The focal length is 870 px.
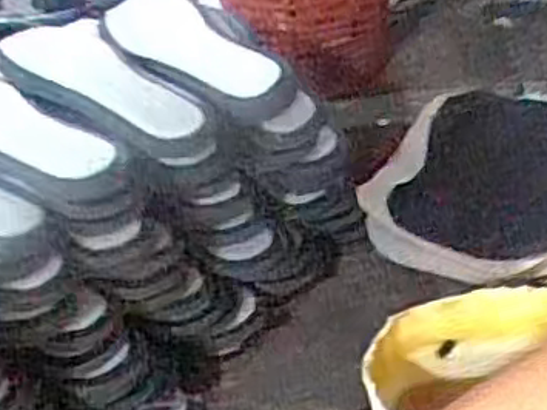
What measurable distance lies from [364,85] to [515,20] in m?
0.215

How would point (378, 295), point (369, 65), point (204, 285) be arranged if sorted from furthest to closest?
point (369, 65) → point (378, 295) → point (204, 285)

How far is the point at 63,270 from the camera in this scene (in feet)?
1.924

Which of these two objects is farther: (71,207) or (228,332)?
(228,332)

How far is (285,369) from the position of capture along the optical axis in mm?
732

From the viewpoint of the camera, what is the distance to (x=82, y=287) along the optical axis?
601 mm

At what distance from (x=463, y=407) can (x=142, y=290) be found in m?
0.315

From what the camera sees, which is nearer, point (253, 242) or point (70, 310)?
point (70, 310)

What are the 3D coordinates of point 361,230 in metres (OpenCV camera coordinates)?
(0.081, 0.023, 0.800)

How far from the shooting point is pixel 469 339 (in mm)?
609

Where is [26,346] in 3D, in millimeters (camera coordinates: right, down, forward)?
(-155, 89, 568)

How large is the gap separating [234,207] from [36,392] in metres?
0.212

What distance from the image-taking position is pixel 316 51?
3.285 feet

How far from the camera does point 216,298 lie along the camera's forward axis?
2.332 ft

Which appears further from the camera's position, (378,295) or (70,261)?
(378,295)

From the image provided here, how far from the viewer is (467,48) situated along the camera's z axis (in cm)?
105.4

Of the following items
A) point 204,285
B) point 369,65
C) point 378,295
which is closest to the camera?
point 204,285

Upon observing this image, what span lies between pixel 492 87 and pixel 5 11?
75.1cm

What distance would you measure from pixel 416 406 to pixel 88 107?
331 millimetres

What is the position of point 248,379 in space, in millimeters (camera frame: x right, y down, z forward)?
(-19, 144, 721)

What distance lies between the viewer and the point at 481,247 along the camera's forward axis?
802 mm

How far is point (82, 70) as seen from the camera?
0.697 meters

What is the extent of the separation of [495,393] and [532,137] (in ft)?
1.852
